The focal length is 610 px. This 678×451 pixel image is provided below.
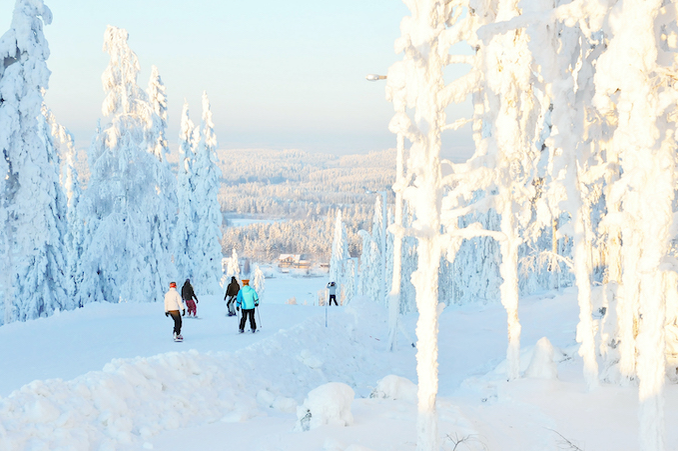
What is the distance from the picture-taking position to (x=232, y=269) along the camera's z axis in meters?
79.6

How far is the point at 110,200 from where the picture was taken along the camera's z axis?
27.9 meters

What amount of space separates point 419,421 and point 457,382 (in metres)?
9.95

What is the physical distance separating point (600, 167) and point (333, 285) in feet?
50.2

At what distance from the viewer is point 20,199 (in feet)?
69.3

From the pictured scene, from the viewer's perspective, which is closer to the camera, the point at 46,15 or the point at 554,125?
the point at 554,125

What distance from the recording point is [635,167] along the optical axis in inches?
302

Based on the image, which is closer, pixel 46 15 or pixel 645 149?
pixel 645 149

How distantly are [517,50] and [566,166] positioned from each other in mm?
2530

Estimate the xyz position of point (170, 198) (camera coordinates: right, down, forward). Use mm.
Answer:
(-8693, -1361, 31185)

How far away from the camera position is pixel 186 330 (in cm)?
1664

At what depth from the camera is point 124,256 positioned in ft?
93.6

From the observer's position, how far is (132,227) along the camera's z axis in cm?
2811

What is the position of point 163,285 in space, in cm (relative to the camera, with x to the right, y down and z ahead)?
(-865, 296, 2958)

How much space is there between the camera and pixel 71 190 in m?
45.8

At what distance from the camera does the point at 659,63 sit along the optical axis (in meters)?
7.52

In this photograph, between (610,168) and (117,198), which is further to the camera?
(117,198)

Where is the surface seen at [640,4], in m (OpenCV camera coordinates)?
(3.53, -2.58, 7.29)

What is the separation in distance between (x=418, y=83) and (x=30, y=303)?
21.9 meters

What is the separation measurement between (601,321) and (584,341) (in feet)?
11.3

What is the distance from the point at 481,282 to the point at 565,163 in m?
24.5

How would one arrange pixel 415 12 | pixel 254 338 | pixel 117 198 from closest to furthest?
pixel 415 12, pixel 254 338, pixel 117 198

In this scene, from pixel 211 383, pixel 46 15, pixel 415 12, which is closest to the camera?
pixel 415 12
